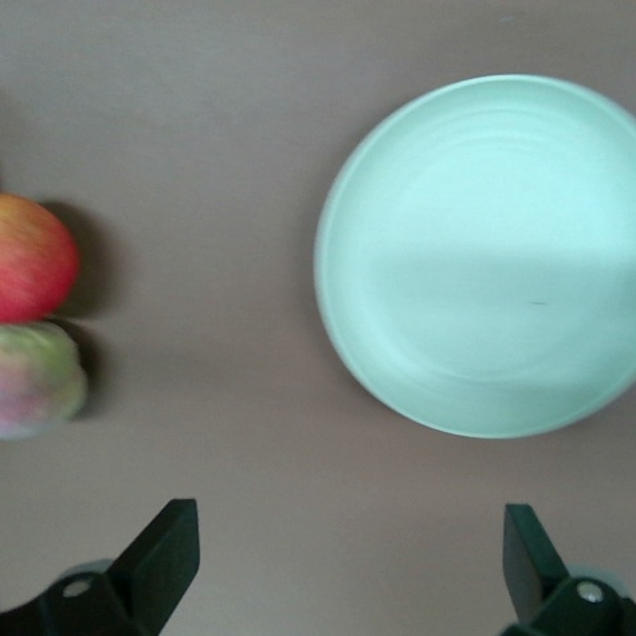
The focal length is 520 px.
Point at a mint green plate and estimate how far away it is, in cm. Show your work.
Location: (503, 242)
Edge pixels: (503, 75), (503, 436)
Apparent size = 436 - 75 = 361 px
Actual size ≈ 22.9 cm
Distance = focal length × actual size / apparent size = 520 × 22.9 / 361 = 33.0 cm
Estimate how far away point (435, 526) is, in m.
0.401
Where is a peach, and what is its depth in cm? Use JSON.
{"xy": [20, 376], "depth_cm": 32.1}
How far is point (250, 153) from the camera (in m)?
0.333
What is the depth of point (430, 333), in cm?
35.5
